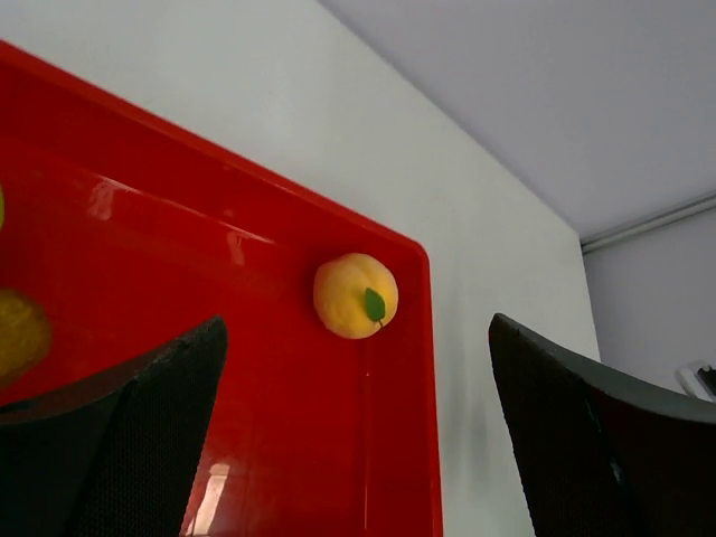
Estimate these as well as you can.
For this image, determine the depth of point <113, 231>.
Somewhere near 32.5 cm.
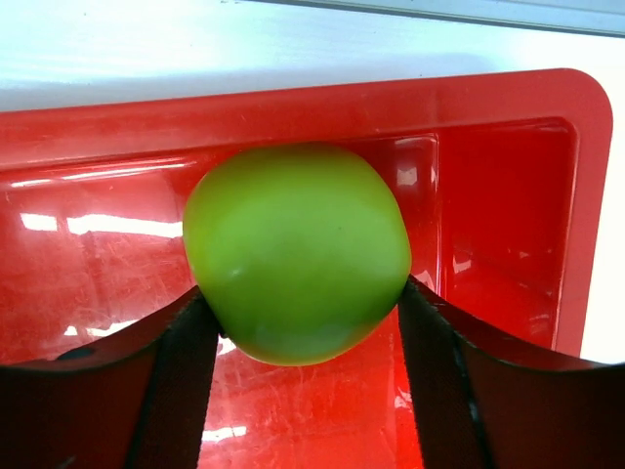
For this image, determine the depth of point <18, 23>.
Somewhere near 14.8 cm.
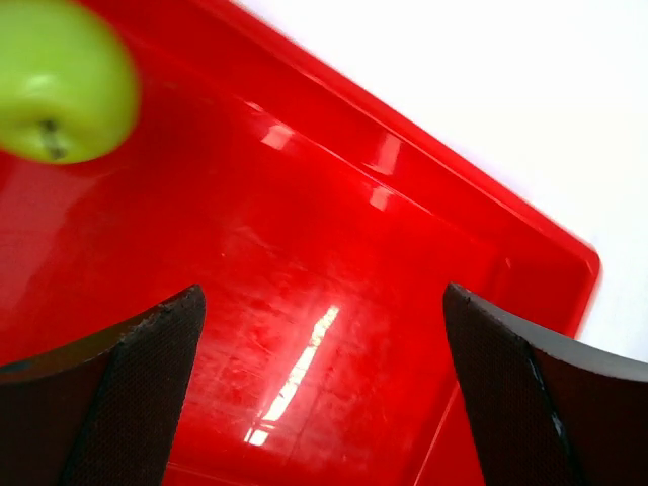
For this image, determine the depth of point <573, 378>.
Somewhere near 7.1 cm.
